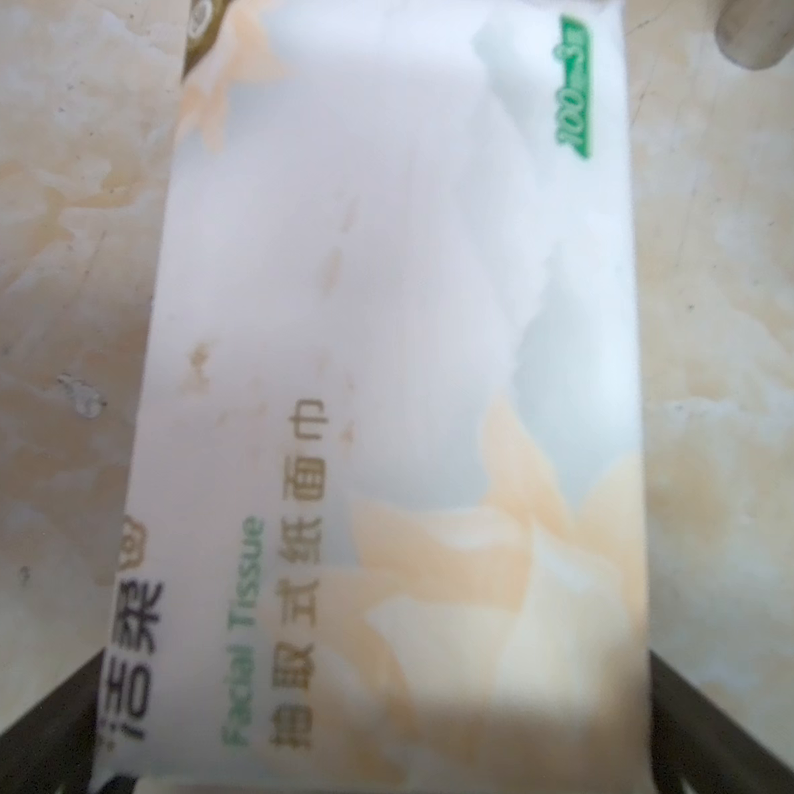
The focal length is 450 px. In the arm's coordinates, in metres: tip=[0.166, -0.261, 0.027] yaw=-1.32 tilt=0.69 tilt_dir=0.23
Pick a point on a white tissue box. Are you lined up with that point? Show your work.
White tissue box: at (389, 332)
Spot straight below the gripper: (368, 621)
Gap right in the image ≈ 0.003 m
Gap up in the image ≈ 0.055 m
Image right, in the arm's axes = (cos(yaw), sin(yaw)) = (cos(-1.32), sin(-1.32)) = (0.248, -0.969)
Image up, in the arm's axes = (-sin(yaw), cos(yaw)) = (0.969, 0.248)
Move = gap right * image right + gap up * image up = 0.003 * (0.248, -0.969) + 0.055 * (0.969, 0.248) = (0.054, 0.011) m
Target = tip + move = (0.166, -0.261) + (0.054, 0.011) = (0.220, -0.250) m
Length of the move = sqrt(0.054^2 + 0.011^2) = 0.055 m
Lined up (within 0.02 m)? 0.055 >= 0.02, so no
